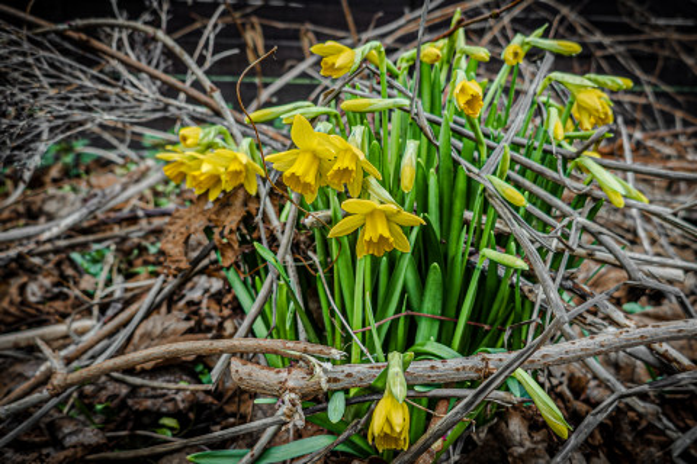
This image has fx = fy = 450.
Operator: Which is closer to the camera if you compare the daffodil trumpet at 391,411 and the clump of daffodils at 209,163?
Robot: the daffodil trumpet
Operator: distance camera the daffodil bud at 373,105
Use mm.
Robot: 287 mm
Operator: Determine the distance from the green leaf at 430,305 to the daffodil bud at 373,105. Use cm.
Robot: 14 cm
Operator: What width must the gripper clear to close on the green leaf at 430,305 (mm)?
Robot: 13 mm
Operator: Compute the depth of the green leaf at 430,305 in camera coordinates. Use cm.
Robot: 30 cm
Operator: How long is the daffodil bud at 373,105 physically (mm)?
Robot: 42 mm
